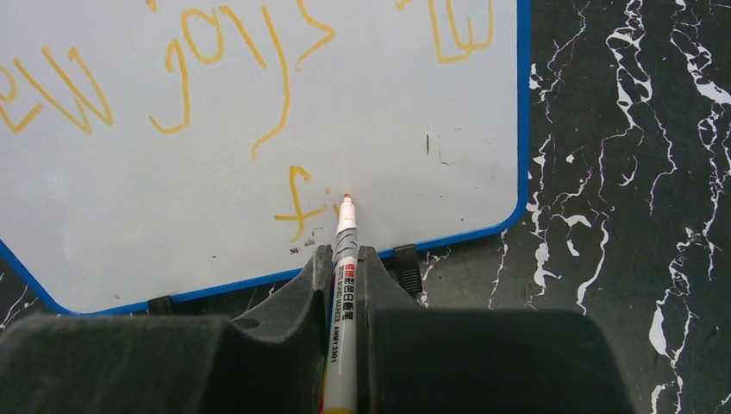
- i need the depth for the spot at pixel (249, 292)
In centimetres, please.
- 25.4 centimetres.
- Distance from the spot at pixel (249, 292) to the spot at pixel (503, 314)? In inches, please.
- About 9.5 inches.
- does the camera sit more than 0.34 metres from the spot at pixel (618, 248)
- no
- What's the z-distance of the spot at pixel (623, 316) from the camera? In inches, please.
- It's 8.6 inches away.
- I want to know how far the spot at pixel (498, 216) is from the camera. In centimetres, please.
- 23.2 centimetres or so.
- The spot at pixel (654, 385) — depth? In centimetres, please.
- 20.4 centimetres from the camera.
